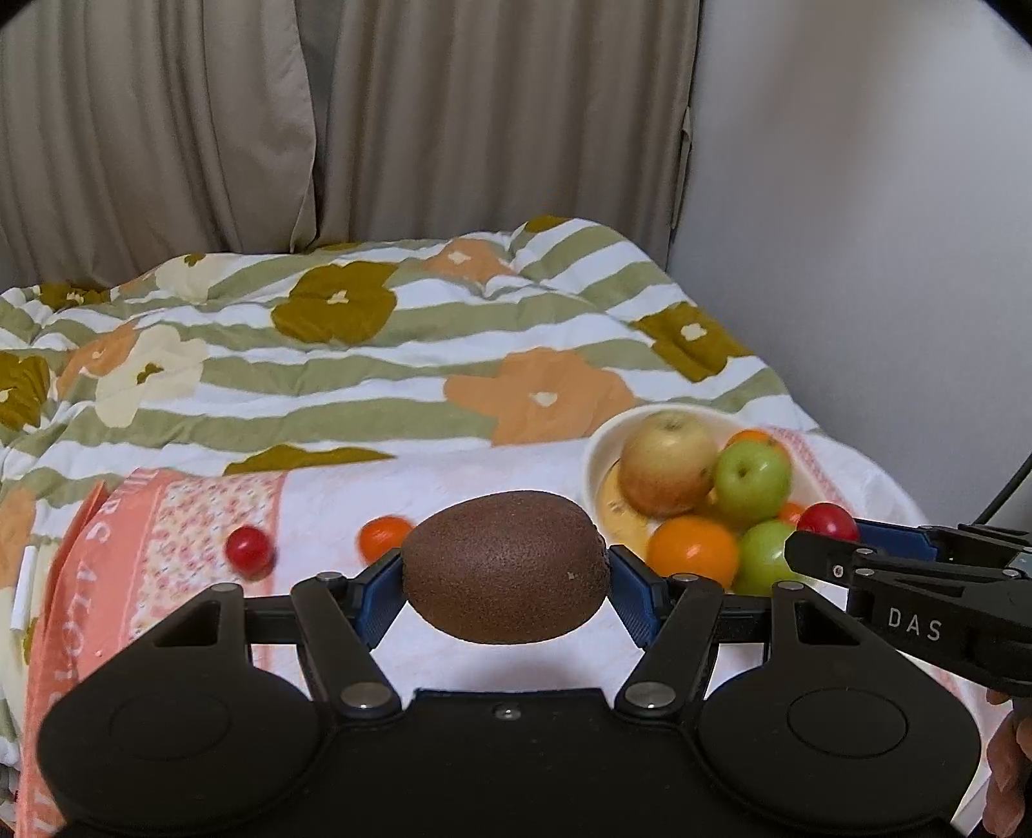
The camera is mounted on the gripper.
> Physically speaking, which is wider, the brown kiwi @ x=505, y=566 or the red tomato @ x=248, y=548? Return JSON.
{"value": "brown kiwi"}
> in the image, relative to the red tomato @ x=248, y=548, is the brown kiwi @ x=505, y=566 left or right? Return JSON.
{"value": "right"}
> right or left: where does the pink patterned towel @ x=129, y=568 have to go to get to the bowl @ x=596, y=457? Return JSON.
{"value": "right"}
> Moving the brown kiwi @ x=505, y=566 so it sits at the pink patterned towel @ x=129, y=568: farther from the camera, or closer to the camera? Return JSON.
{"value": "farther"}
